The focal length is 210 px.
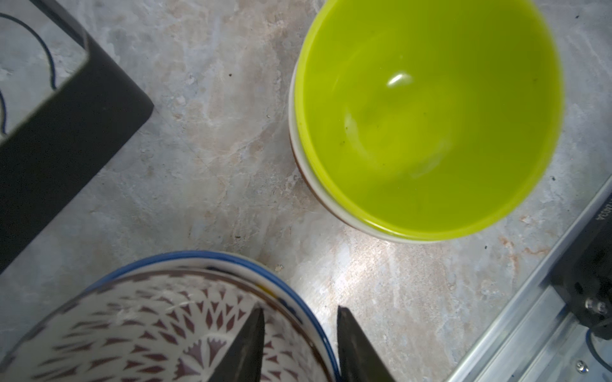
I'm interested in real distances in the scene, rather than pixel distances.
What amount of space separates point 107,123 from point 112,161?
43 millimetres

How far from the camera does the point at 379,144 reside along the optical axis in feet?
0.467

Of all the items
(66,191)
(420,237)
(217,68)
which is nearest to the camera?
(420,237)

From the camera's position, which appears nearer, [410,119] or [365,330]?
[410,119]

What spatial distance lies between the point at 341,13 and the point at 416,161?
8.8cm

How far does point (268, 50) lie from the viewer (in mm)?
169

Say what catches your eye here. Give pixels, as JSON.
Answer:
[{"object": "patterned bowl", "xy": [148, 324]}]

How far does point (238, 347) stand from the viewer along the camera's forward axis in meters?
0.070

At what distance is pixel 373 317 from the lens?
0.167 metres

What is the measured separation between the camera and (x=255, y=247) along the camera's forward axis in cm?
15.8

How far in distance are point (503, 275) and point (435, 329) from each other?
7.6 centimetres

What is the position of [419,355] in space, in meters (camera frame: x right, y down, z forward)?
(0.094, 0.120, 0.169)

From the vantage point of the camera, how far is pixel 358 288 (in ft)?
0.547

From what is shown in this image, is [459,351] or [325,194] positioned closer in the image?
[325,194]

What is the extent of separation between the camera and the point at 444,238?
0.299ft

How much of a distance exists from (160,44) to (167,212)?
11.7cm

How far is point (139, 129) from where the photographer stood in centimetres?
15.3

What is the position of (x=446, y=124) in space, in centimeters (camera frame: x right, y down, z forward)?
(8.7, -3.9, 12.8)
